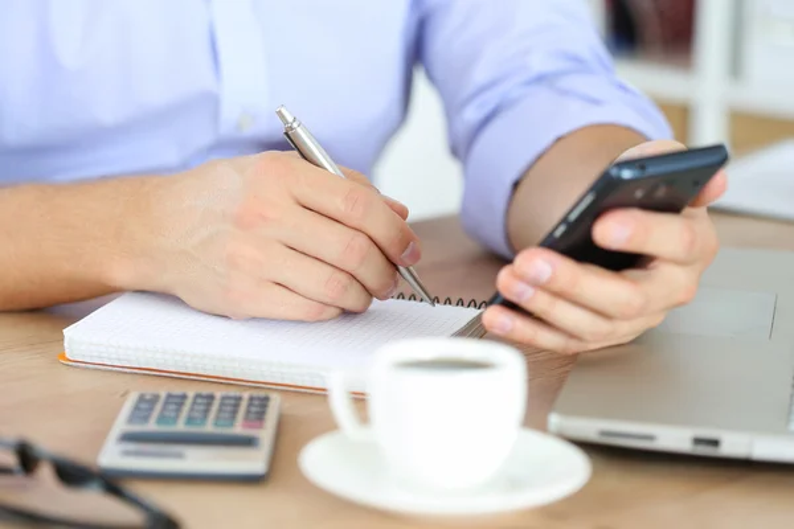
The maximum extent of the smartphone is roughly 13.2cm.
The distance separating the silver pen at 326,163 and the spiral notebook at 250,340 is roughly 11.3cm.
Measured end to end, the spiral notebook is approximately 21.3cm.
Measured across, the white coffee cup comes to 7.9cm.
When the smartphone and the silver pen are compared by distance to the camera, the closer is the smartphone.
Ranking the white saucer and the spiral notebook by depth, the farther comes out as the spiral notebook.
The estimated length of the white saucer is 12.0cm.
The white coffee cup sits 74.4cm from the camera.
